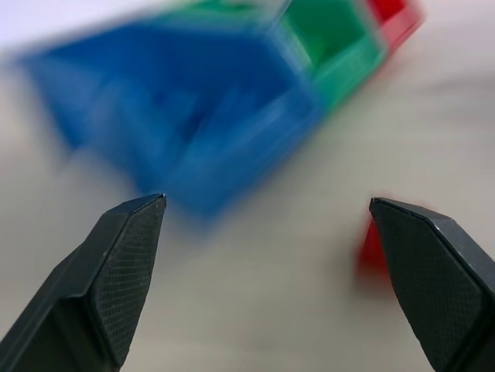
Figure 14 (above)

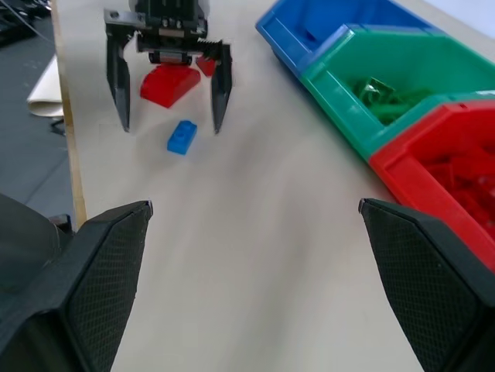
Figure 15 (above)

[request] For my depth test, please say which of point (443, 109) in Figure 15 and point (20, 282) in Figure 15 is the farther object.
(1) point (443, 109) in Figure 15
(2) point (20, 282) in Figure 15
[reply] 2
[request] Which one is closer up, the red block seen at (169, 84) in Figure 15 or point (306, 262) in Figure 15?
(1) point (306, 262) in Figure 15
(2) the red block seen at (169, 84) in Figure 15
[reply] 1
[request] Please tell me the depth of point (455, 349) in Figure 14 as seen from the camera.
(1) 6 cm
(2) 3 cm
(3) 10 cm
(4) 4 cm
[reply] 1
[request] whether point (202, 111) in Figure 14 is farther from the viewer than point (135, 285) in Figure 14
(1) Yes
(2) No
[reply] 1
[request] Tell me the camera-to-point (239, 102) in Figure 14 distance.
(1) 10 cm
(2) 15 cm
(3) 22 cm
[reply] 3
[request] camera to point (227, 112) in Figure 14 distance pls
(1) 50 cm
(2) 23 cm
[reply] 2
